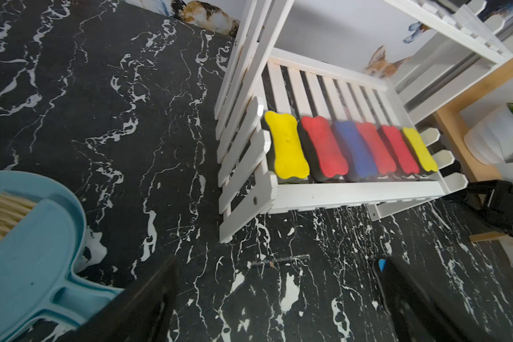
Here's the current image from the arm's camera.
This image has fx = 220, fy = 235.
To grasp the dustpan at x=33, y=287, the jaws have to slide left.
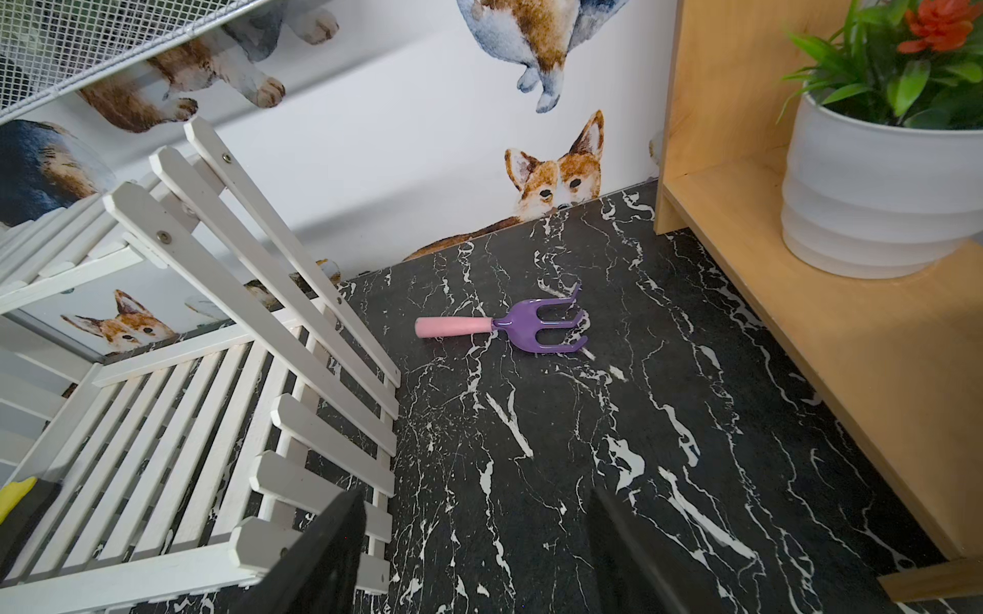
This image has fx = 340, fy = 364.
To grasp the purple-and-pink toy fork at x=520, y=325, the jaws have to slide right.
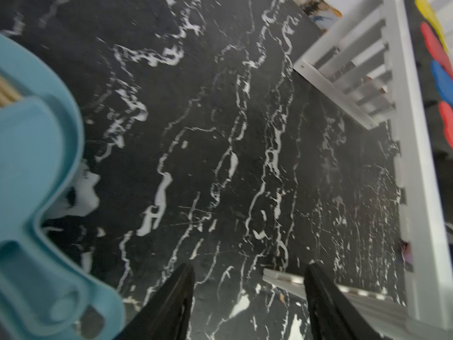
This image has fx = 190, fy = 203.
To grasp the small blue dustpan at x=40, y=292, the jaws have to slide left.
